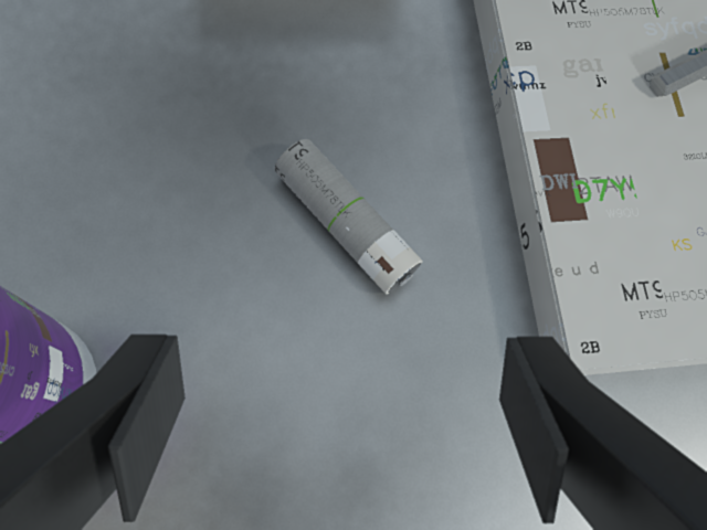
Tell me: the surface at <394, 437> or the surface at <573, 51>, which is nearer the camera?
the surface at <394, 437>
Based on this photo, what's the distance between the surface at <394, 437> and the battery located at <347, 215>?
81 millimeters
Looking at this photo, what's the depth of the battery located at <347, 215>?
226 millimeters
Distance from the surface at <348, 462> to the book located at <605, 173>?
144 millimeters
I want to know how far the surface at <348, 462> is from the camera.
216 millimeters
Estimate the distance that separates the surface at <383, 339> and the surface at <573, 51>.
142 millimeters
